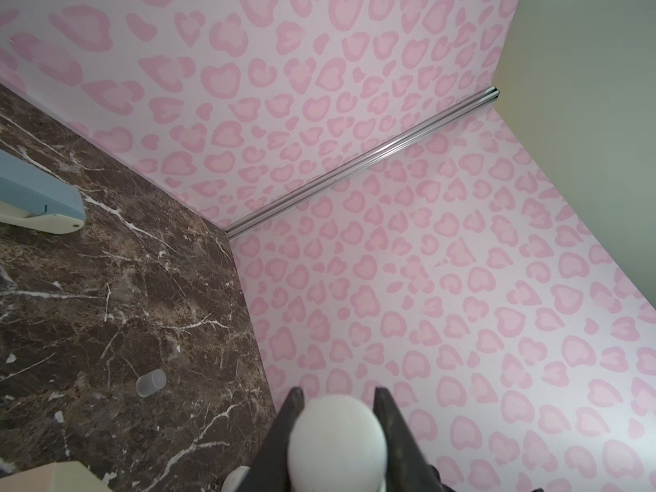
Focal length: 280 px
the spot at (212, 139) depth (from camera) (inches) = 24.5
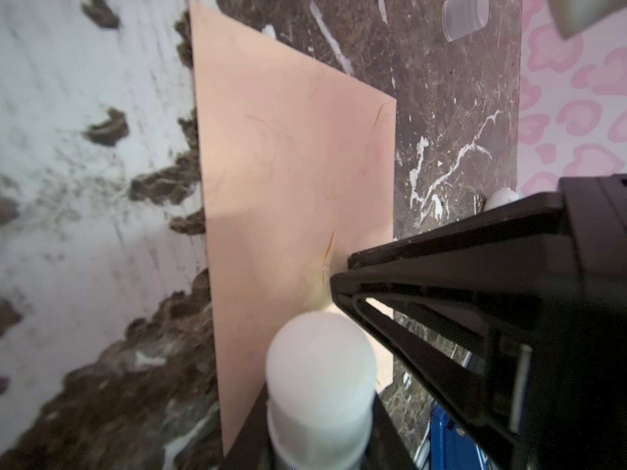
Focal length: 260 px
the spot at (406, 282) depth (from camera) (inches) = 3.3
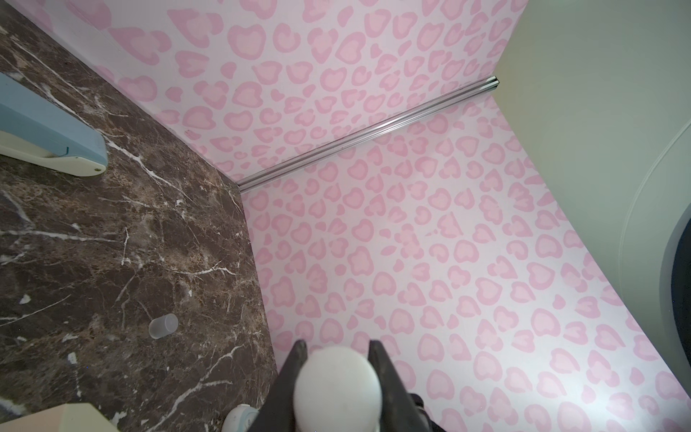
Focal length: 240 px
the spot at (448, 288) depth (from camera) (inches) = 28.1
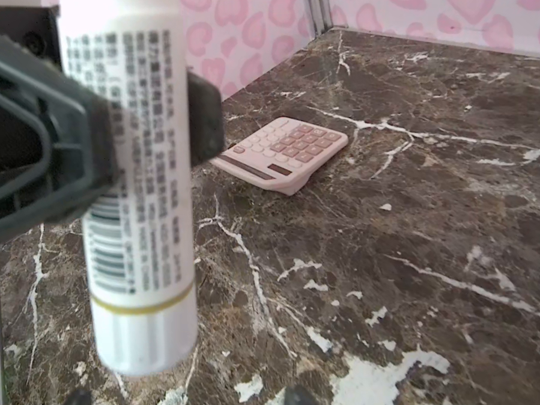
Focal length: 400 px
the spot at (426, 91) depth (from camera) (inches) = 22.3
